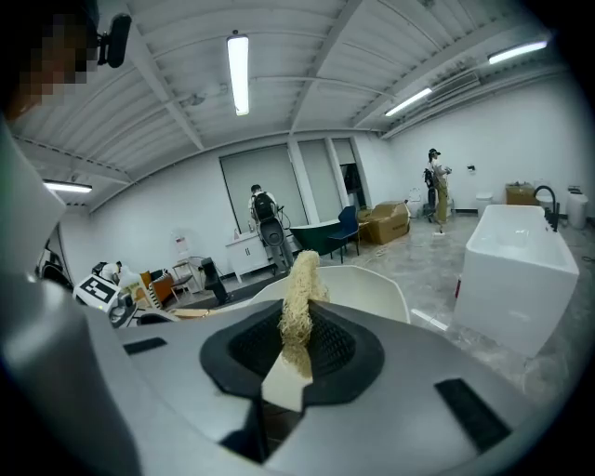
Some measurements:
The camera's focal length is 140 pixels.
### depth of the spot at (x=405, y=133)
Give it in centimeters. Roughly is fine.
291

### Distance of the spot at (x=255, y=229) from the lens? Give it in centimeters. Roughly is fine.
285

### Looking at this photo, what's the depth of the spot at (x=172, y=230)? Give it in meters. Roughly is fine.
2.37

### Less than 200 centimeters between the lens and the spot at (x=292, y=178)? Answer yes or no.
no

